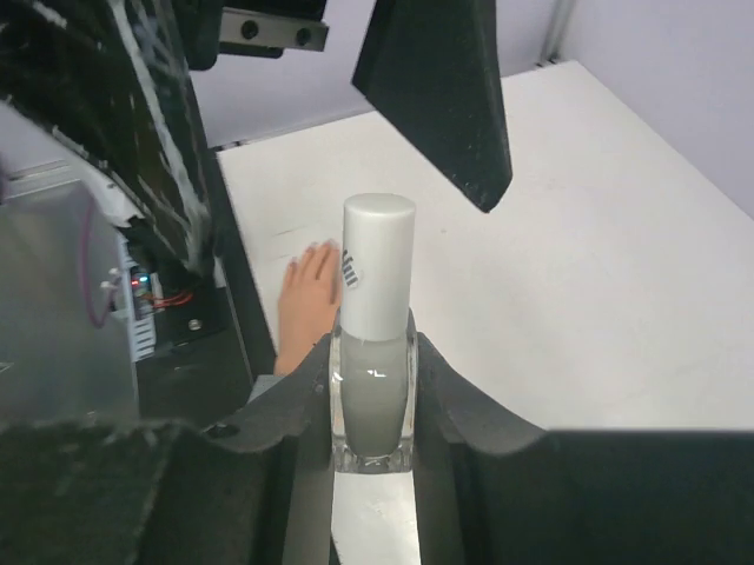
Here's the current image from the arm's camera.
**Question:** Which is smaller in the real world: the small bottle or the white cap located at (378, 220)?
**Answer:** the white cap

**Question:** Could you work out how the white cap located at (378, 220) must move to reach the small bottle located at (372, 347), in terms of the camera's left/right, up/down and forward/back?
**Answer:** 0.1 centimeters to the left, 2.8 centimeters down and 1.0 centimeters forward

